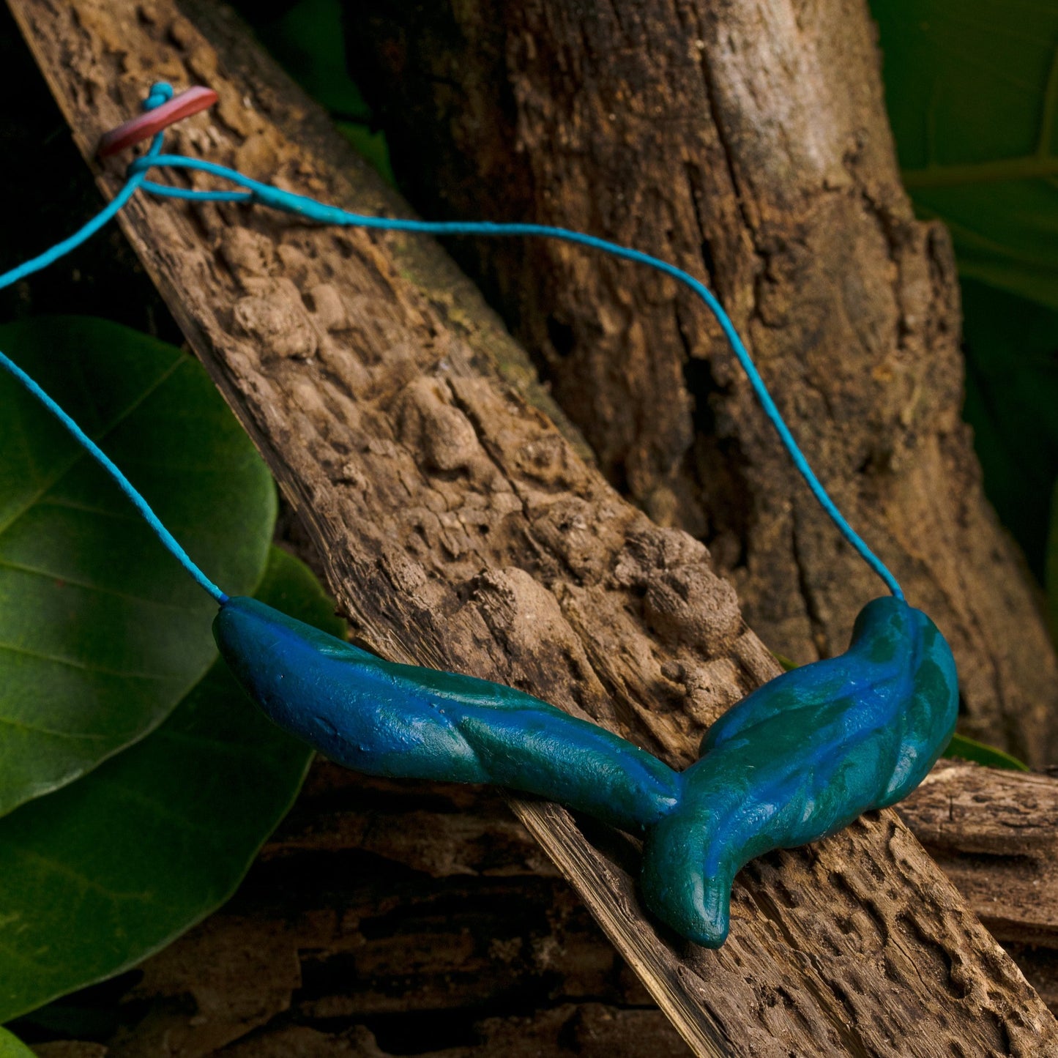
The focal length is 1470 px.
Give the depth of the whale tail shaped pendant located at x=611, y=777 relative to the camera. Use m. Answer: Approximately 0.183 m
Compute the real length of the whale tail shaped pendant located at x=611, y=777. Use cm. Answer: Approximately 8.7 cm
